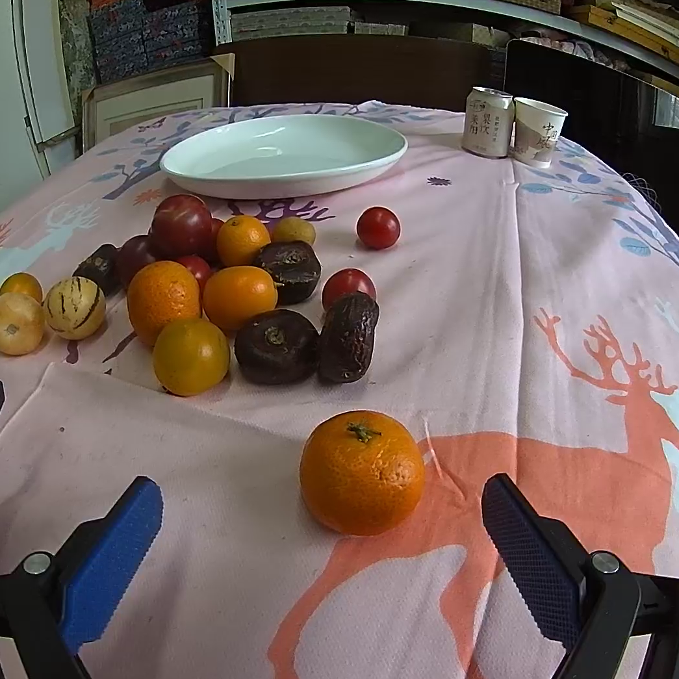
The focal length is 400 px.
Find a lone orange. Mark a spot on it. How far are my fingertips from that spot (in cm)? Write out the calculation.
Where the fingertips would meet: pixel (327, 477), depth ≈ 12.9 cm
Lone orange: pixel (362, 474), depth ≈ 12.2 cm
Ahead = object depth - fingertip depth = 12.2 - 12.9 = -0.7 cm
Right of the fingertips ≈ 1.1 cm
Down from the fingertips ≈ -0.3 cm
Distance = sqrt(ahead^2 + right^2 + down^2) = sqrt((-0.7)^2 + 1.1^2 + (-0.3)^2) = 1.3 cm
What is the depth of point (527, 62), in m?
0.767
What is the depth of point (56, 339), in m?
0.224
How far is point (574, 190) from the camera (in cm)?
36.1
